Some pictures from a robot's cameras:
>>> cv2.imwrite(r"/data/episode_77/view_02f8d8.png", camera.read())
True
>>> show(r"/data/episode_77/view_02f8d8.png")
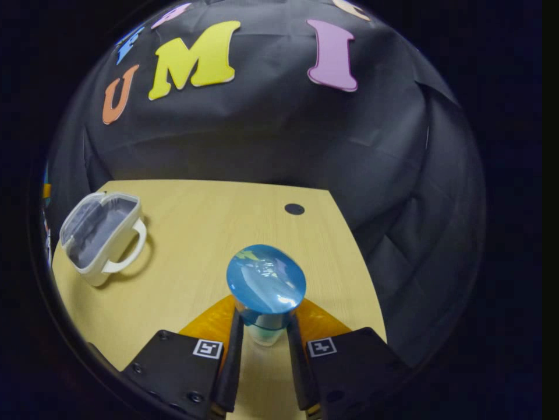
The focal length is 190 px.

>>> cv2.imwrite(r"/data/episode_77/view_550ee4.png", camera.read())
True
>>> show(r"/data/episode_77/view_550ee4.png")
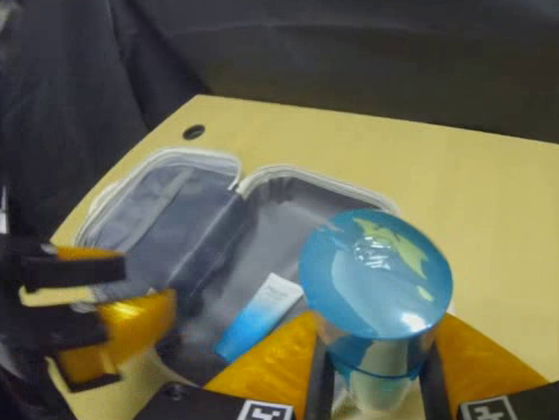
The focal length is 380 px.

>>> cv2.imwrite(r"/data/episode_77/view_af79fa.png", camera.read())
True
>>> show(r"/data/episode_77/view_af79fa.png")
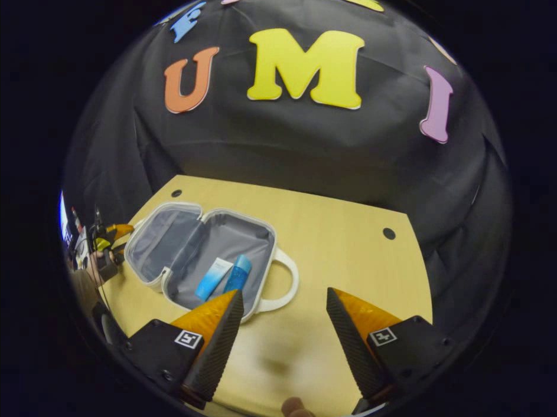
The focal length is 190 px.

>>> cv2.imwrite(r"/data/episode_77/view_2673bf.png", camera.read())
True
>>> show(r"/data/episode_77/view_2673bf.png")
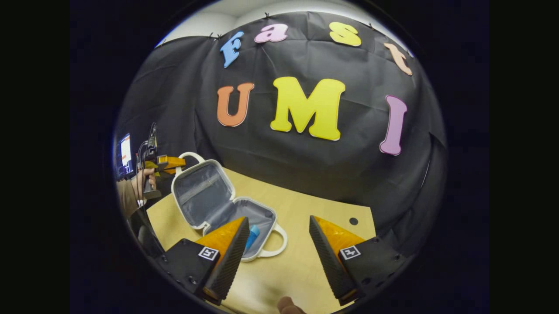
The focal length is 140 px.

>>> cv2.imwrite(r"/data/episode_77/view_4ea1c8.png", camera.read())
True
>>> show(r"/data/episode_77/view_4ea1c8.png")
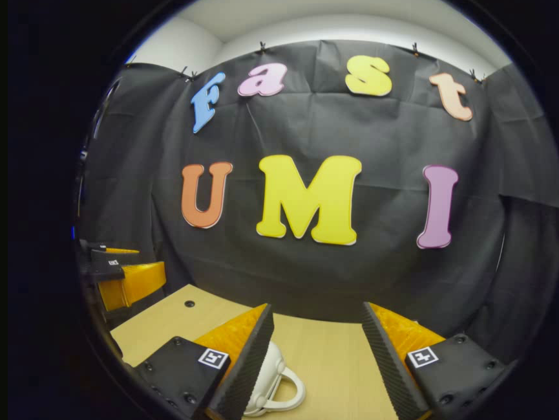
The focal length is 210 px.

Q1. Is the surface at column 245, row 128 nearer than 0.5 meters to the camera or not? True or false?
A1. False

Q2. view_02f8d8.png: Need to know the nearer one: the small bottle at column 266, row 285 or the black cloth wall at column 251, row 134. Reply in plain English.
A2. Of the small bottle at column 266, row 285 and the black cloth wall at column 251, row 134, nearest the camera position is the small bottle.

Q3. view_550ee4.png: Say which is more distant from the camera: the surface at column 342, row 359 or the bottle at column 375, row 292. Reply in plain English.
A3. Depth comparison of the surface at column 342, row 359 and the bottle at column 375, row 292: the farther is the surface at column 342, row 359.

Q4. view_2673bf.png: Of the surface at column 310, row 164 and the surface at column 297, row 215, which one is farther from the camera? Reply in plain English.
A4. Measured from the camera, the farther of the surface at column 297, row 215 and the surface at column 310, row 164 is the surface at column 310, row 164.

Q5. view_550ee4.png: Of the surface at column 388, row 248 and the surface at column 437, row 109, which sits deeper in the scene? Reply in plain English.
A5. Looking at the surface at column 388, row 248 and the surface at column 437, row 109, the one further back is the surface at column 437, row 109.

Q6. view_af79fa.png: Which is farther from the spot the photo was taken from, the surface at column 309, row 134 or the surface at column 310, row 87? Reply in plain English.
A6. Comparing the surface at column 310, row 87 and the surface at column 309, row 134, the more distant object is the surface at column 309, row 134.

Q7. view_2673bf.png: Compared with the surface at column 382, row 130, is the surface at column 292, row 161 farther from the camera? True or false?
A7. True

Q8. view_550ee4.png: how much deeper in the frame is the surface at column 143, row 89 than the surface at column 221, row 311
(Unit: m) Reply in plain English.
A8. Relative to the camera, the surface at column 143, row 89 is deeper than the surface at column 221, row 311 by 0.646 meters.

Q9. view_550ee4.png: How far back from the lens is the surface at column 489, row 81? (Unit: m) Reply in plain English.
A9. The depth of the surface at column 489, row 81 is 0.484 meters.

